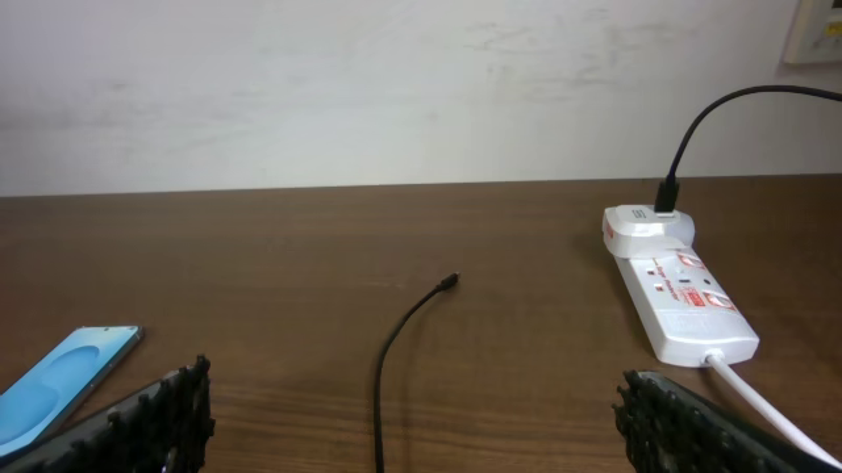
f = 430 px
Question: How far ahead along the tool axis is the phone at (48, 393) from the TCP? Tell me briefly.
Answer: 17.5cm or so.

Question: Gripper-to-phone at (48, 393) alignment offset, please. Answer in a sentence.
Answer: It needs 28.9cm to the left and 17.8cm down.

